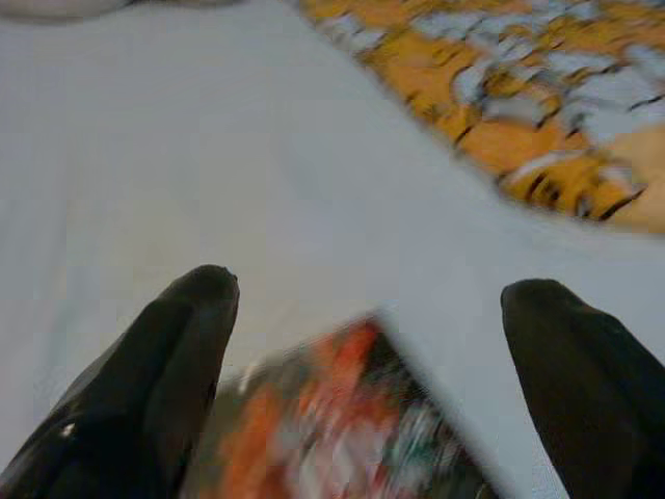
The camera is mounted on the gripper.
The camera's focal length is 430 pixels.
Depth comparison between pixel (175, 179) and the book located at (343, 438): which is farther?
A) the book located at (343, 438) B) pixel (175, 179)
B

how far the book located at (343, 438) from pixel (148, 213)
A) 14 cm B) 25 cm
B

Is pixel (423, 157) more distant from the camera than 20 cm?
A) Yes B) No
A

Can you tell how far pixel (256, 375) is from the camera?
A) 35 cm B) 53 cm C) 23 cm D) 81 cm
C

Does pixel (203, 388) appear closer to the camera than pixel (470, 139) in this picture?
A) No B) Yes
B

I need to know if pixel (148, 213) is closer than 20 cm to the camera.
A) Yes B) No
B

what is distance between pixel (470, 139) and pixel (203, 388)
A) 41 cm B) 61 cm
A

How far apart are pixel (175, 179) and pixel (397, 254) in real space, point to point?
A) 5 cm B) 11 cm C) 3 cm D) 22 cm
D

